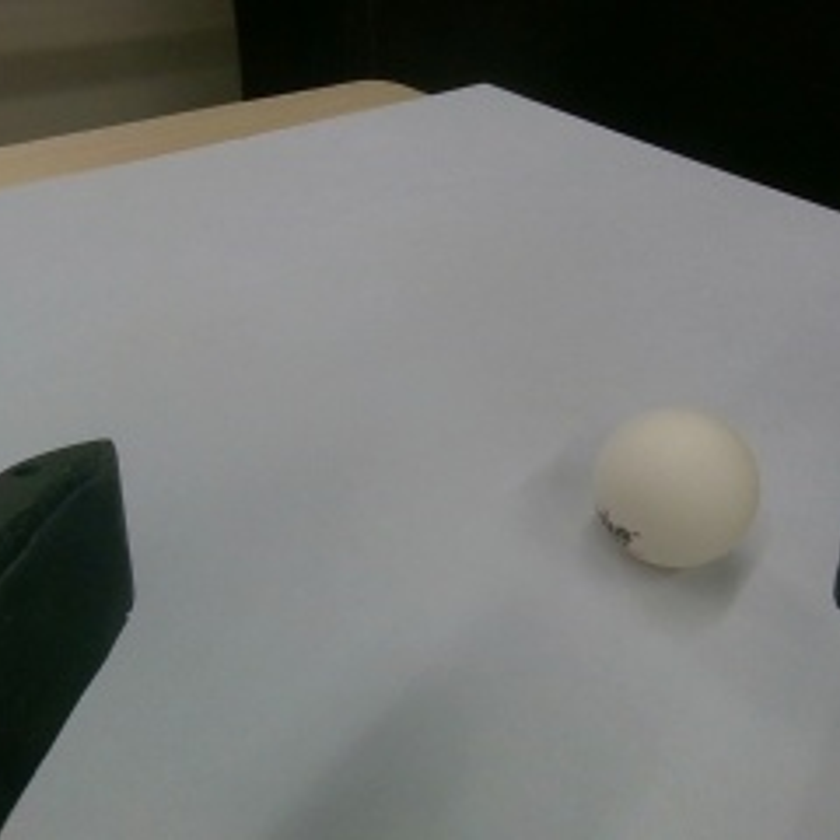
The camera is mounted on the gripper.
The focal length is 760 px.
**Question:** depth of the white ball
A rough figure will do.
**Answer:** 18 cm.

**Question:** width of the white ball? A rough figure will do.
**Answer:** 4 cm.

